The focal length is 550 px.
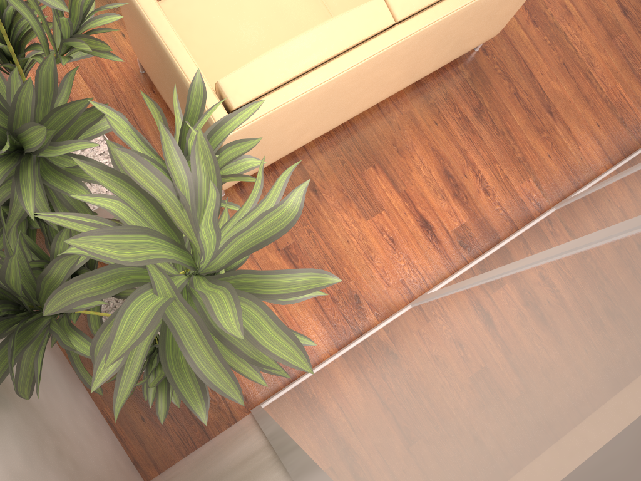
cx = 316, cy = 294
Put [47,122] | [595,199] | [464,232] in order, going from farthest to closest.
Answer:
[464,232] > [595,199] > [47,122]

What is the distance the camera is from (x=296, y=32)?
2.65 meters

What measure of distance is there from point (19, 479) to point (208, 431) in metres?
1.31

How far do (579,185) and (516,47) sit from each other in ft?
2.99

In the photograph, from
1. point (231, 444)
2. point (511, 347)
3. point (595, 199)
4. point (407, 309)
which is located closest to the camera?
point (511, 347)

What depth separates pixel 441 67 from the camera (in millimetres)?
3222

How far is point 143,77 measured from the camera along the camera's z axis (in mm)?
2924

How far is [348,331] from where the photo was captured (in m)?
2.92

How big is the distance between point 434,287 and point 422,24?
1299mm

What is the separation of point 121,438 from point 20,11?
1.84m

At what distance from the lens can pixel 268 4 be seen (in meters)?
2.64

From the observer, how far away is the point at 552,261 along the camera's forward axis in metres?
1.58

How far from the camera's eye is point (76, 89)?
2858 mm

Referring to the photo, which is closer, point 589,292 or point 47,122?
point 589,292

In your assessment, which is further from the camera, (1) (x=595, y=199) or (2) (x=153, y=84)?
(2) (x=153, y=84)

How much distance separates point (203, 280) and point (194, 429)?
1851mm

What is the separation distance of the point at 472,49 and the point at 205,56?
164 cm

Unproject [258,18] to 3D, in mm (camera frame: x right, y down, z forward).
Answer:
(-275, -1306, 2618)

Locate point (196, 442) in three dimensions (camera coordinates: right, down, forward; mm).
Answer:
(-590, 731, 2724)

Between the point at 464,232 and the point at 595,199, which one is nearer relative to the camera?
the point at 595,199

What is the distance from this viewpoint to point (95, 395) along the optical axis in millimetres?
2676

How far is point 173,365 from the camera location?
3.53 feet

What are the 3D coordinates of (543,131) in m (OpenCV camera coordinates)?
(1.34, -0.96, 3.27)
